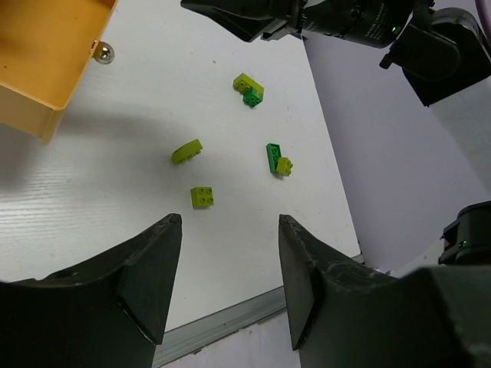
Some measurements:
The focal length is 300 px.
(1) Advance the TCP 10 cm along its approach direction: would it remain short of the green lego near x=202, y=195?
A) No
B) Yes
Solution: B
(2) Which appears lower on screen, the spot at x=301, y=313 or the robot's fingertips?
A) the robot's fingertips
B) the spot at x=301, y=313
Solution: B
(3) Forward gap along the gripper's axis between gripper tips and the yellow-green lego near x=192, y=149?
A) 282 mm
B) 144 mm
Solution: A
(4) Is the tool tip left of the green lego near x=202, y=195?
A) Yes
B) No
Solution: B
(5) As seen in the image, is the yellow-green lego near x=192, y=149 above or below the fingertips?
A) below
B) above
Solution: B
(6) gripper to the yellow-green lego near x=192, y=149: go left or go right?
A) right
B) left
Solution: B
